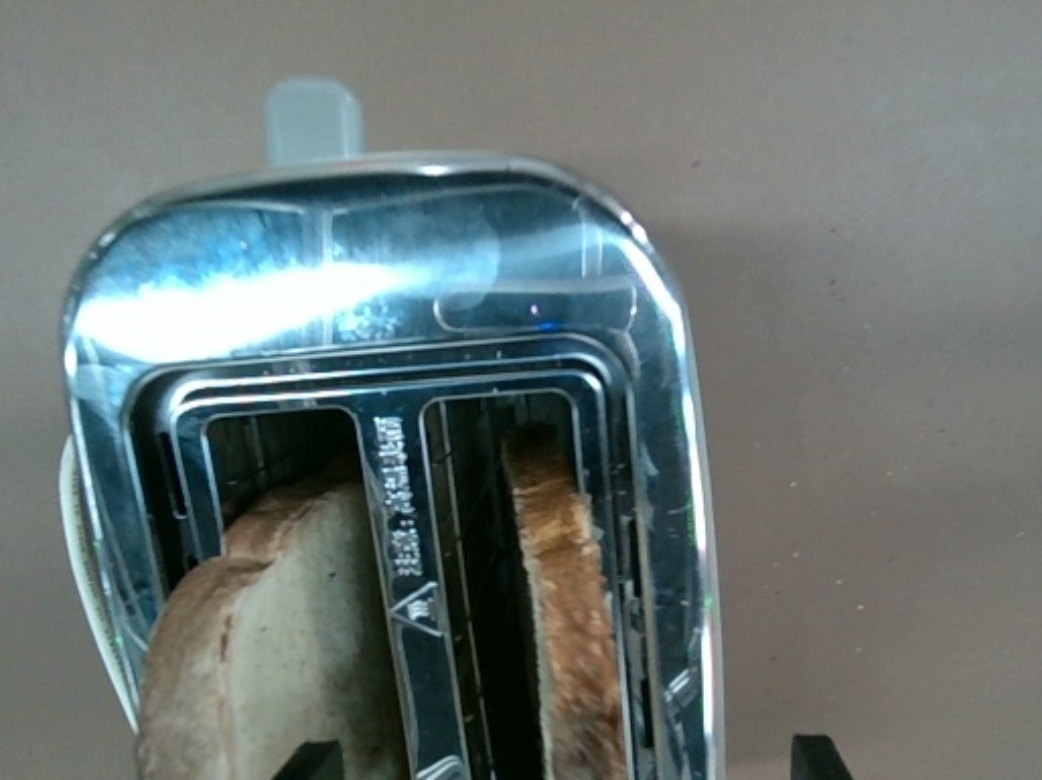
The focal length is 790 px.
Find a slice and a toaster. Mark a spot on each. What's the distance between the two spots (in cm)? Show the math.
Slice: pixel (580, 691), depth ~ 16.3 cm
Toaster: pixel (382, 313), depth ~ 17.8 cm
Offset across the image ~ 9.4 cm
Depth offset = 17.8 - 16.3 = 1.5 cm
Straight-line distance = sqrt(offset across the image**2 + depth offset**2) = sqrt(9.4**2 + 1.5**2) = 9.5 cm
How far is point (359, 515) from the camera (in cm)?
21.8
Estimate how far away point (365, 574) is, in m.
0.219
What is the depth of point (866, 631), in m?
0.406
